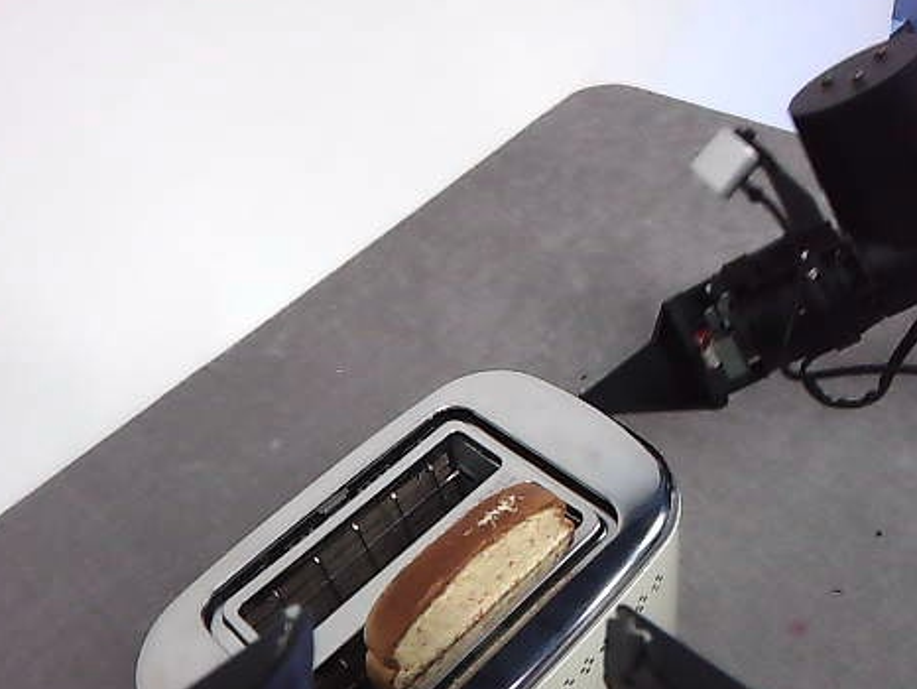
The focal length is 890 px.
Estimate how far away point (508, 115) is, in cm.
93.7
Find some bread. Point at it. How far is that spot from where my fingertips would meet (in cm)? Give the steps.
Where the fingertips would meet: pixel (461, 638), depth ~ 13.3 cm
Bread: pixel (471, 575), depth ~ 36.1 cm
Ahead = object depth - fingertip depth = 36.1 - 13.3 = 22.8 cm
Right of the fingertips ~ 0.4 cm
Down from the fingertips ~ 2.1 cm
Total distance = sqrt(ahead**2 + right**2 + down**2) = sqrt(22.8**2 + 0.4**2 + 2.1**2) = 22.9 cm
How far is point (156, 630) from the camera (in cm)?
41.3
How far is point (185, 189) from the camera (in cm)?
71.7
